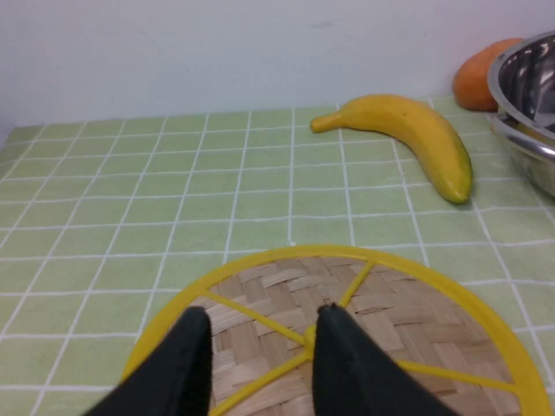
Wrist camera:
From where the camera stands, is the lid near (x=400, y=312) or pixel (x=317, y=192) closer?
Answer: the lid near (x=400, y=312)
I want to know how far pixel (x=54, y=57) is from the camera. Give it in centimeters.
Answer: 52.8 cm
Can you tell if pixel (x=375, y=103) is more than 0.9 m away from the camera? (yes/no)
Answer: no
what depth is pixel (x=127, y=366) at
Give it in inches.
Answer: 11.9 in
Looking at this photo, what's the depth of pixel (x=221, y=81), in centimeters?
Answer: 54.7 cm
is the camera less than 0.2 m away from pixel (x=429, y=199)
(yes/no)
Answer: no
